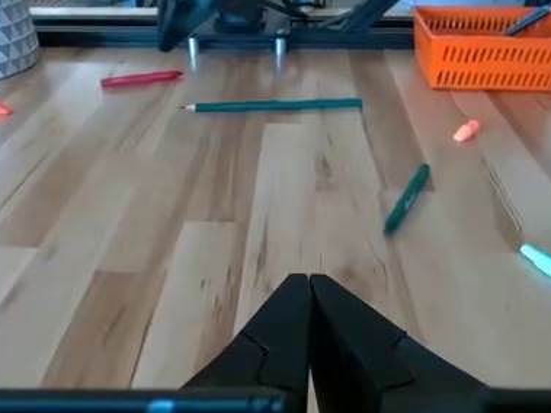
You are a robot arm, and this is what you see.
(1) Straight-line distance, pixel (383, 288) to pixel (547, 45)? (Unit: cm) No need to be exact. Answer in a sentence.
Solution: The distance from pixel (383, 288) to pixel (547, 45) is 33 cm.
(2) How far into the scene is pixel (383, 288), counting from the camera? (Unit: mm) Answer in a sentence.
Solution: Pixel (383, 288) is at a depth of 265 mm.
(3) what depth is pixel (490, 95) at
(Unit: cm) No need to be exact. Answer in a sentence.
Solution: The z-distance from the camera to pixel (490, 95) is 47 cm.
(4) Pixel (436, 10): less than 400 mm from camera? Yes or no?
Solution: No.
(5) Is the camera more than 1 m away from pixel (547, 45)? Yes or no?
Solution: No.
